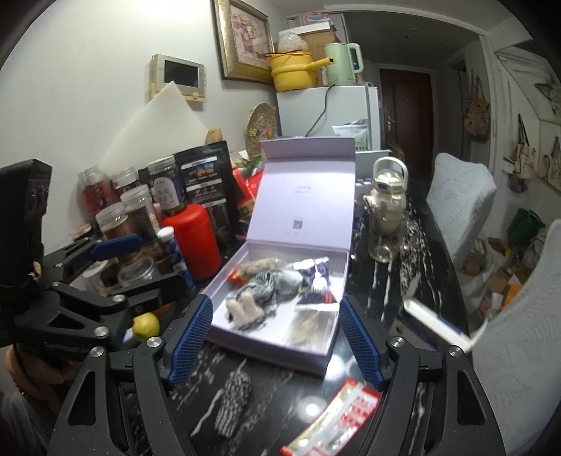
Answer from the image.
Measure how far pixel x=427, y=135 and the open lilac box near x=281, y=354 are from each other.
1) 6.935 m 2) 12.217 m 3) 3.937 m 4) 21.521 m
3) 3.937 m
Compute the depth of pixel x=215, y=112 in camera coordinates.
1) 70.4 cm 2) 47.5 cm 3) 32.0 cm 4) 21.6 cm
1) 70.4 cm
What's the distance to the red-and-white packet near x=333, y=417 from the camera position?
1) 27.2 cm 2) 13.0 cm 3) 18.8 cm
3) 18.8 cm
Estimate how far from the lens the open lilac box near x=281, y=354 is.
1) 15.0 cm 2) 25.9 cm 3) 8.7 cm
2) 25.9 cm
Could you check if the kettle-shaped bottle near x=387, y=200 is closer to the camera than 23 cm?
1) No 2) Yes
1) No
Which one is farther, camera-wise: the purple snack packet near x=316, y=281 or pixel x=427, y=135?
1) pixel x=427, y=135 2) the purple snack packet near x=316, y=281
1) pixel x=427, y=135
